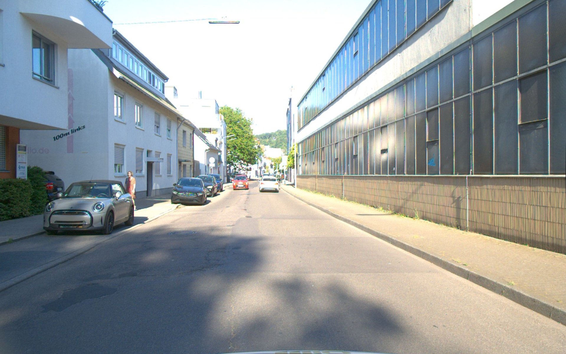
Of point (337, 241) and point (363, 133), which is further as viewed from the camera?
point (363, 133)

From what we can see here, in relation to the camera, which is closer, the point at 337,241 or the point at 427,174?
the point at 337,241

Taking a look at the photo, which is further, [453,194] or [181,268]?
[453,194]

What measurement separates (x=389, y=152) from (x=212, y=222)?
740 cm

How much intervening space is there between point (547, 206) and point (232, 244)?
21.3 ft

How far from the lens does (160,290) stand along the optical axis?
22.1 feet

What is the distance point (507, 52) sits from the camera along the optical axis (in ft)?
33.6

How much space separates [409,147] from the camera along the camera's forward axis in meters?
16.3

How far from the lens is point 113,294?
21.6 ft

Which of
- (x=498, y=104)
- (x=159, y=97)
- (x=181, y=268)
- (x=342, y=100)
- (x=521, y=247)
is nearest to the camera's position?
(x=181, y=268)

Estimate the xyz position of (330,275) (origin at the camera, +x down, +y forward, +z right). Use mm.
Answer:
(1553, 7663, 695)

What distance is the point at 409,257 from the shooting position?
927 cm

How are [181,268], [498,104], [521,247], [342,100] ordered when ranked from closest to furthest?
[181,268], [521,247], [498,104], [342,100]

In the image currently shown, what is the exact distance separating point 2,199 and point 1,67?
4020mm

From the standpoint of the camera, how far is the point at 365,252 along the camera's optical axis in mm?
9819

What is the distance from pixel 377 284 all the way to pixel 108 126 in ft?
64.6

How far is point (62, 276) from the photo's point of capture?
25.8 feet

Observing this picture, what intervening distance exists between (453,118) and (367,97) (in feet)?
30.7

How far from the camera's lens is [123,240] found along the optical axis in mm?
12309

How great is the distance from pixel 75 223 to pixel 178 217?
643 cm

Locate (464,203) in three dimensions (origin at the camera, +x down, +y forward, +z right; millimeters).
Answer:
(700, 12091, 4486)

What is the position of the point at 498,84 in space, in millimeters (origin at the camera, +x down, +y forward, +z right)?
(-1898, 10582, 4694)

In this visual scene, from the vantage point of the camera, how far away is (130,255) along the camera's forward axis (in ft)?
32.2
